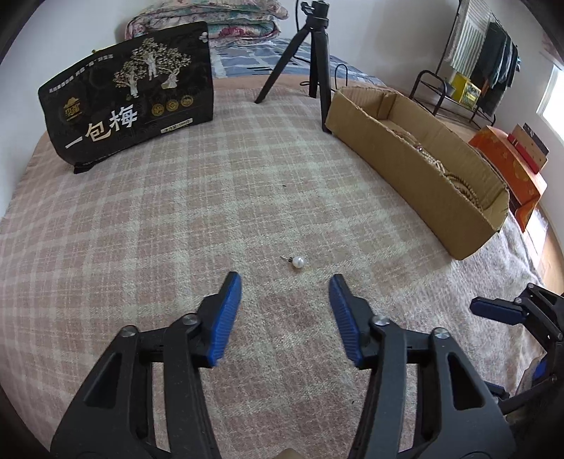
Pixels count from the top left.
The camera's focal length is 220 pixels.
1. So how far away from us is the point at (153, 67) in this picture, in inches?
6.8 in, roughly.
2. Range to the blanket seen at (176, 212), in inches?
7.0 in from the camera.
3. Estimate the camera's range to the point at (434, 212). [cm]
Looks like 18.5 cm.
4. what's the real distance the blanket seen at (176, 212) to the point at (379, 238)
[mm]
Roughly 185 mm.
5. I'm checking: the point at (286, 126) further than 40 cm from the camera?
Nope
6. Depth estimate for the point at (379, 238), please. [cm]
About 18.5 cm from the camera.
